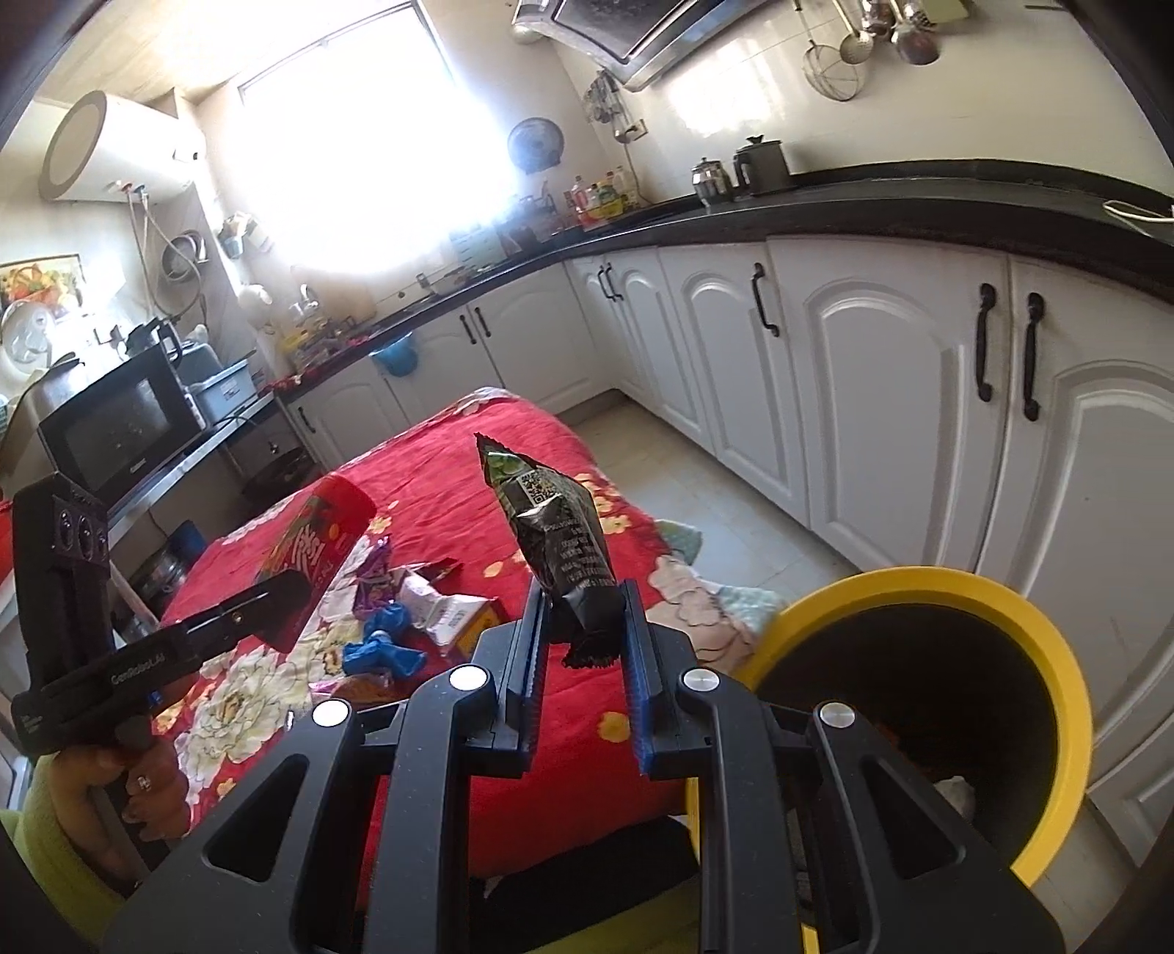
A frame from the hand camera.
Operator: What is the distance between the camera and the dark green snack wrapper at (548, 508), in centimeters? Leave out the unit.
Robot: 12.3
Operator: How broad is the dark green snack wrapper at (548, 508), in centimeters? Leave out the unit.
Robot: 2.3
